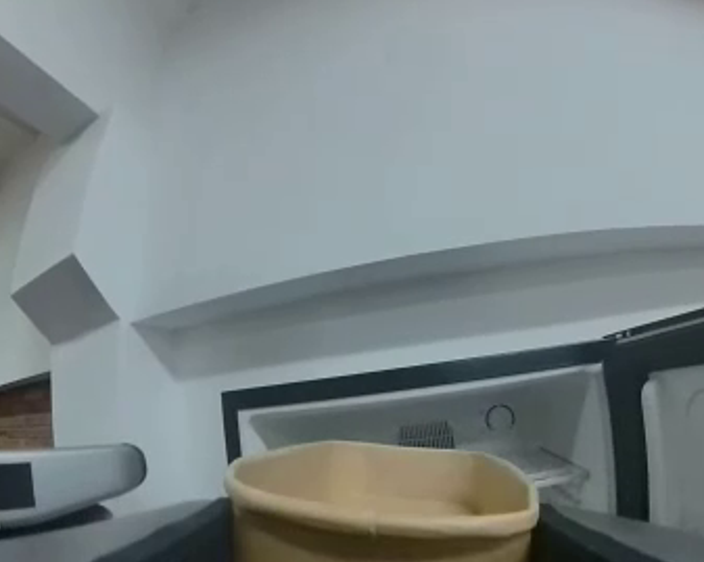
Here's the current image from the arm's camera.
Camera distance of the surface at column 581, row 239?
1: 128.0 cm 2: 58.7 cm
Answer:
2
I want to know how far the surface at column 245, row 310 is from the camera.
1: 130.7 cm 2: 50.6 cm 3: 81.3 cm 4: 31.5 cm
Answer:
3
Please report the distance between the lens and the surface at column 312, row 531.
1: 5.7 cm 2: 1.8 cm 3: 3.2 cm 4: 10.1 cm
Answer:
1
